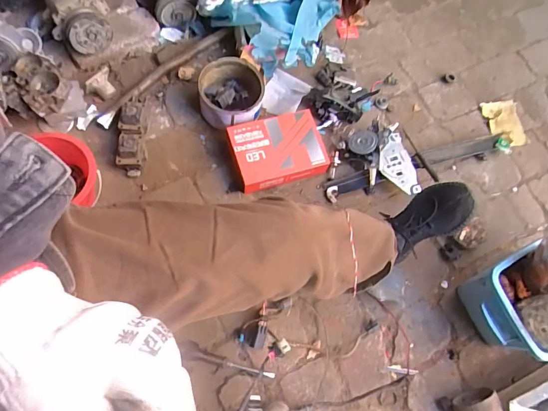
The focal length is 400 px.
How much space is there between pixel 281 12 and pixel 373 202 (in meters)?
0.565

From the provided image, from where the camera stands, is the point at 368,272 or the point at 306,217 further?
the point at 368,272

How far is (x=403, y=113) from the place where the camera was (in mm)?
1063

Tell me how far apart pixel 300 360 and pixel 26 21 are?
1.020 metres

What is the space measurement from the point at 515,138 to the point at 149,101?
0.967 m

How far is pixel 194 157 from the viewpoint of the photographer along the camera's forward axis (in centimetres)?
95.7

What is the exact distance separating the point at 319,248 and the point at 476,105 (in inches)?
33.73

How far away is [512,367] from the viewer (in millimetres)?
862

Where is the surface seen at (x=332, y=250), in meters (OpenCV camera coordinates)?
(0.084, 0.064, 0.566)

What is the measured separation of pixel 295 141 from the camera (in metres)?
0.920

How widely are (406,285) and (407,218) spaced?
19.3cm

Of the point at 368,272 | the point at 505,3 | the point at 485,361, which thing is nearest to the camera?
the point at 368,272

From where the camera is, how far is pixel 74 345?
20.6 centimetres

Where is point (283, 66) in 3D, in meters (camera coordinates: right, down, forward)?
(0.026, -0.377, 1.074)

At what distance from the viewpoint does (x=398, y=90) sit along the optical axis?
109.7 centimetres

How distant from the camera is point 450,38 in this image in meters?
1.212

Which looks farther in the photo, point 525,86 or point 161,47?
point 525,86

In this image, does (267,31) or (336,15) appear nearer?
(267,31)

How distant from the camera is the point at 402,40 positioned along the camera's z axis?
1180 millimetres

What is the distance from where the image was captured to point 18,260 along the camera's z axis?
0.762ft

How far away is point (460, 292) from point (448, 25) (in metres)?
0.832

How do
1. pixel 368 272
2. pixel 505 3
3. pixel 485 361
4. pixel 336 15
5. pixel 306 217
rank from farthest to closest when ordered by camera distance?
pixel 505 3, pixel 336 15, pixel 485 361, pixel 368 272, pixel 306 217

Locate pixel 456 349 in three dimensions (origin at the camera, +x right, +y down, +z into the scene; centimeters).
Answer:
(39.8, 31.4, 86.7)
